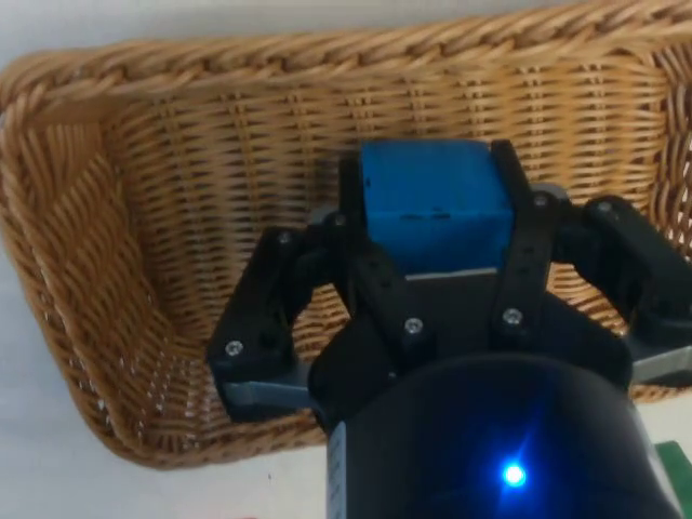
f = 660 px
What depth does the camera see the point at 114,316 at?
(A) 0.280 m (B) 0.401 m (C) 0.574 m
A
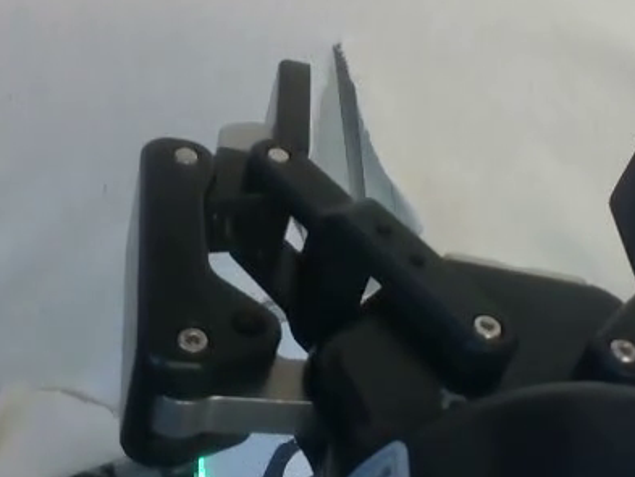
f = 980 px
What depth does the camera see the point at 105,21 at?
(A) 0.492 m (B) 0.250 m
A
